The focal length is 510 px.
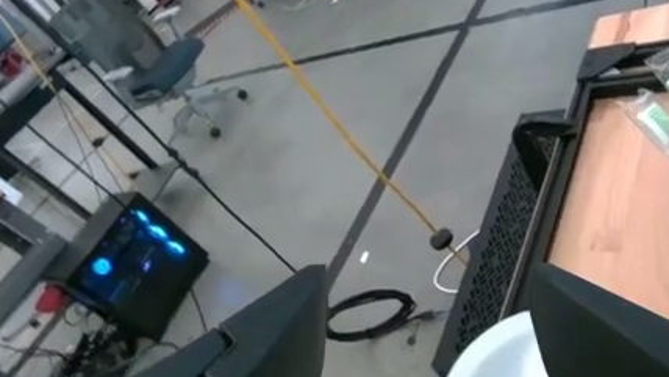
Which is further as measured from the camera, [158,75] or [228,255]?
[158,75]

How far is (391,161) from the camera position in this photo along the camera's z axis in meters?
2.170

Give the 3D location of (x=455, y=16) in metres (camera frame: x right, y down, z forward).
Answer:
(0.668, -0.945, 2.735)

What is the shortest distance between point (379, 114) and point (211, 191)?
3.436 ft

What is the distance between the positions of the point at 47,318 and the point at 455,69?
2.170 metres

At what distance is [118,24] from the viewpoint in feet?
10.935

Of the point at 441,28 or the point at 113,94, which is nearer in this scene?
the point at 441,28

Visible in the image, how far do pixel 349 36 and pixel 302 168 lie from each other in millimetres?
1220

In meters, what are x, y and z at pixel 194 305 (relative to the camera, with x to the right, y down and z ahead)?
(-0.604, 0.511, 2.258)

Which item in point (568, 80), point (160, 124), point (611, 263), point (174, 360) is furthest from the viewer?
point (160, 124)

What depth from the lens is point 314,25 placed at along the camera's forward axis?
3.817 metres

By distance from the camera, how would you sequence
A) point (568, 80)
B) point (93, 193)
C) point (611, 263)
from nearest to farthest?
point (611, 263)
point (568, 80)
point (93, 193)

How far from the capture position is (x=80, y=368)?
2.338 metres

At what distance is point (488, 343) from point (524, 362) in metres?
0.020

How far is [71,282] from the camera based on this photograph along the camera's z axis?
2.036 meters

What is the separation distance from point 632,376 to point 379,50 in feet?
9.939

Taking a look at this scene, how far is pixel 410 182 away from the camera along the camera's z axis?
1999 millimetres

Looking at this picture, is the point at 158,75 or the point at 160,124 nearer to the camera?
the point at 158,75

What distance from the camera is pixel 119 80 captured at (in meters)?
3.274

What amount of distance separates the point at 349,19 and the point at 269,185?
153.5 centimetres

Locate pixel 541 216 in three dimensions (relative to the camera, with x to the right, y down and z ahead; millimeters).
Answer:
(212, 29, 501)

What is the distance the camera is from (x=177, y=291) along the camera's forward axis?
2.329m

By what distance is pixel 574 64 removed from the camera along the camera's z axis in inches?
75.92
